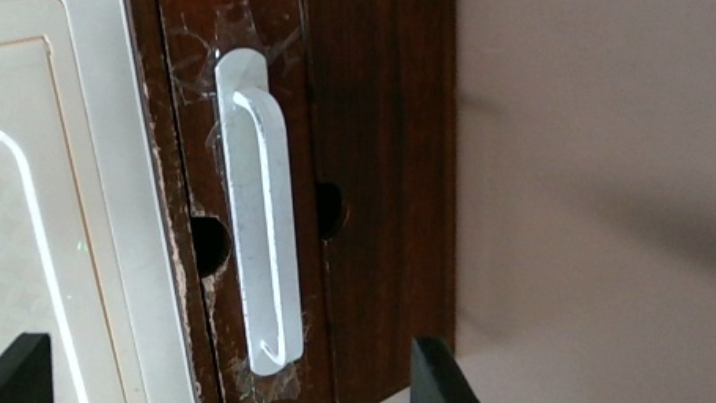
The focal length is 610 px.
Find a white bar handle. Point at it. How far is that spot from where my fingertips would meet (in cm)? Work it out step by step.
Where the fingertips would meet: pixel (227, 314), depth: about 16.3 cm
White bar handle: pixel (260, 207), depth: about 34.7 cm
Ahead = object depth - fingertip depth = 34.7 - 16.3 = 18.4 cm
Right of the fingertips: about 0.5 cm
Down from the fingertips: about -0.3 cm
Total distance = sqrt(ahead^2 + right^2 + down^2) = sqrt(18.4^2 + 0.5^2 + (-0.3)^2) = 18.4 cm
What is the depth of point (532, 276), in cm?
39.1
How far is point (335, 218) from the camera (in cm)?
38.8
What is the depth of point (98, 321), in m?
0.34
